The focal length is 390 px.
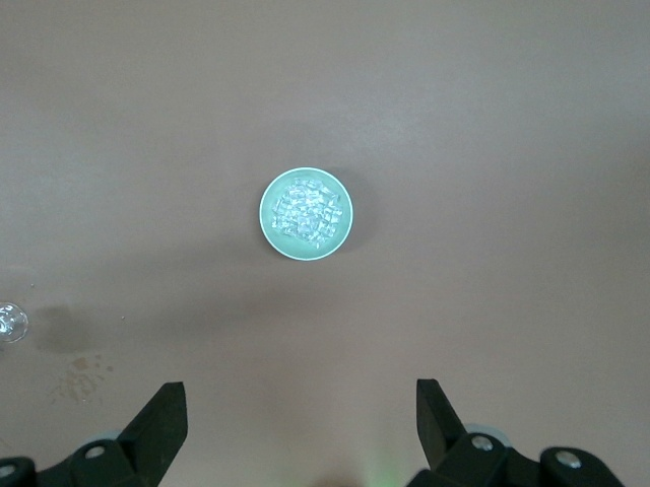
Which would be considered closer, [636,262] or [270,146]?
[270,146]

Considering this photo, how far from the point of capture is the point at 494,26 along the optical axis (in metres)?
0.572

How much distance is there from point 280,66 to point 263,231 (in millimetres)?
247

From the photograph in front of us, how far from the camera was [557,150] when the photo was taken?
0.606m

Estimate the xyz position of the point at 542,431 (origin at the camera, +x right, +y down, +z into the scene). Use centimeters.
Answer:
(38.4, 33.3, 69.4)

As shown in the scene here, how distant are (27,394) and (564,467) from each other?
83.2cm

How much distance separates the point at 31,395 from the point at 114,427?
0.484 feet

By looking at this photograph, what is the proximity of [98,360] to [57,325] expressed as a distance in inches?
3.45

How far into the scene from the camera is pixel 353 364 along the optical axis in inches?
26.15

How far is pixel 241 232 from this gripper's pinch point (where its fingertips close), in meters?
0.481

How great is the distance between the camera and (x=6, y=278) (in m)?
0.629

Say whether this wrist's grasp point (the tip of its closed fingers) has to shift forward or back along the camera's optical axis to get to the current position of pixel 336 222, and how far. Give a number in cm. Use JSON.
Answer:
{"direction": "forward", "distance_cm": 42.6}

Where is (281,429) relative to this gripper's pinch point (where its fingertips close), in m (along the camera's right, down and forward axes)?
(-0.069, 0.264, 0.521)

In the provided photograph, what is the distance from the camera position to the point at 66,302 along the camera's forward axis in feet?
2.093

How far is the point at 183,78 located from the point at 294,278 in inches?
13.61

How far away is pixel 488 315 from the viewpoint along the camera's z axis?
2.139ft

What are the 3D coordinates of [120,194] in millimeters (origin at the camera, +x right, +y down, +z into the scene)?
(-322, -79, 608)

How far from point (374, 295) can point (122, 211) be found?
1.382 feet

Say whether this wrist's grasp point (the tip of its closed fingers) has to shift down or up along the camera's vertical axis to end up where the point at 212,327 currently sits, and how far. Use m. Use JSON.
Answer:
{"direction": "down", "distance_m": 0.076}

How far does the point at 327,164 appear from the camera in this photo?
60.4 cm

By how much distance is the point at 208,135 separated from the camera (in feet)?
1.950

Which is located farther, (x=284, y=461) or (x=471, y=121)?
(x=284, y=461)

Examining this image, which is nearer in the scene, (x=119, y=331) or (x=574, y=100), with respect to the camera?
(x=574, y=100)

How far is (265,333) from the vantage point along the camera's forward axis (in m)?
0.652

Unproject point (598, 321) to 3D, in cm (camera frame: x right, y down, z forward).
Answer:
(45.8, 12.8, 65.7)
